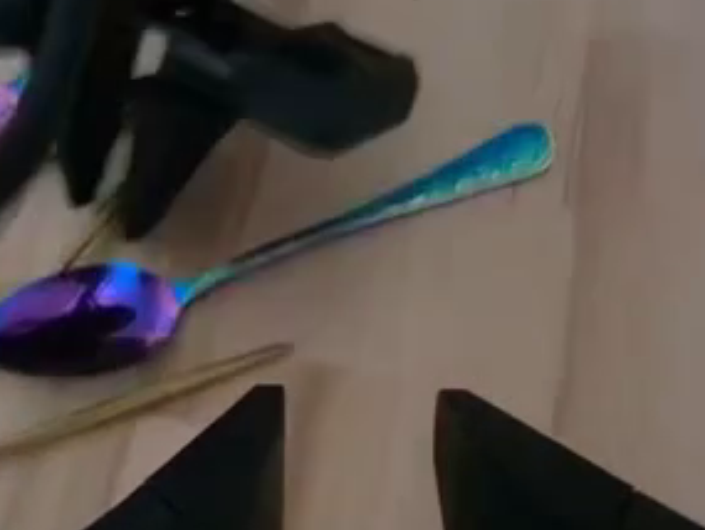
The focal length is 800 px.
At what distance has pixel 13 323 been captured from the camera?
25.9cm

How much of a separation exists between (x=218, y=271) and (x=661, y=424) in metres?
0.15

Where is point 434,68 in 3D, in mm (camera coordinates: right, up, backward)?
(30, 74, -308)

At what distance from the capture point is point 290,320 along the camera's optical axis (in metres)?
0.28

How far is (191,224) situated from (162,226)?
1.2 cm

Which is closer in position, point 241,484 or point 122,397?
point 241,484

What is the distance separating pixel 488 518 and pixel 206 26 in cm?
18.5

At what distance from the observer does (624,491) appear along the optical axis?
0.08 meters

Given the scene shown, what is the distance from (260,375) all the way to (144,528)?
207mm

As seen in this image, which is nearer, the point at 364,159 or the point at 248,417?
the point at 248,417

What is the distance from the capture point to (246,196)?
0.980 ft

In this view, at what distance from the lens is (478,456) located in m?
0.09

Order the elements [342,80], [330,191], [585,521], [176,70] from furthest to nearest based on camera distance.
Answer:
[330,191] > [176,70] > [342,80] > [585,521]

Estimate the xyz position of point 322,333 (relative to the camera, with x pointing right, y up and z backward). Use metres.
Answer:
(-0.011, -0.023, -0.273)

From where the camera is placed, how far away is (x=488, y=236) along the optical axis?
0.28m

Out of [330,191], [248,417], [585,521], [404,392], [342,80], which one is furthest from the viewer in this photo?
[330,191]

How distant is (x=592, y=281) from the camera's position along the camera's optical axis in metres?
0.27

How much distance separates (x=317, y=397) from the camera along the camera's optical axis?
264mm

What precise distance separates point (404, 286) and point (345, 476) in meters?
0.07

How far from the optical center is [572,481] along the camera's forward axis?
77 millimetres

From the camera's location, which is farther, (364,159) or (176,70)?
(364,159)

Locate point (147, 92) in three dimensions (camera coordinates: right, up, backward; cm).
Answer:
(-6.4, 5.3, -24.5)

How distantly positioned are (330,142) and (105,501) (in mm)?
142
